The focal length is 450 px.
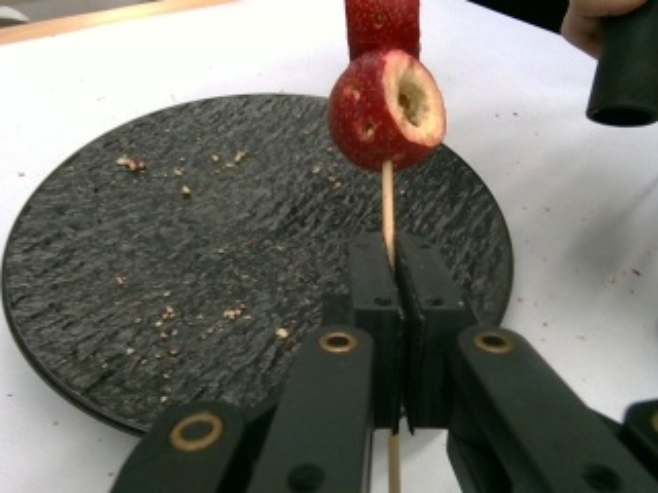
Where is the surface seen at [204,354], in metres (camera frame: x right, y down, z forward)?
(-0.043, 0.038, 0.157)

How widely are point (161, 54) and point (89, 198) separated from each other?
19.6 centimetres

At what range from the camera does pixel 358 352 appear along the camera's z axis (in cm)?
6.9

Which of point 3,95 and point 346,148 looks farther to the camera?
point 3,95

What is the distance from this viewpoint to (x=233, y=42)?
374mm

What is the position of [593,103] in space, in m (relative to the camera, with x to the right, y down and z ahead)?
(0.094, -0.051, 0.155)

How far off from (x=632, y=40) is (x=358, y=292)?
0.453ft

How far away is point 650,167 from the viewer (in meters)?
0.280

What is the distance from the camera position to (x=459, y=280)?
182mm

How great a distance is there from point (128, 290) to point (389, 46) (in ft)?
0.428

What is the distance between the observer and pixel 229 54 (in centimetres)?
35.7

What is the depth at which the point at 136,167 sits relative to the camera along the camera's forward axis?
0.224m

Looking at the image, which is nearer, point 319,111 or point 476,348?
point 476,348

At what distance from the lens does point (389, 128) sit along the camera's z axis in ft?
0.313

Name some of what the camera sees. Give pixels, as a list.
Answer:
- thin wooden skewer (385, 206)

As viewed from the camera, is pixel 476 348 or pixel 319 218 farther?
pixel 319 218

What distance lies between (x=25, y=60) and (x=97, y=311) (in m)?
0.266

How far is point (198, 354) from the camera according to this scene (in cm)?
15.7
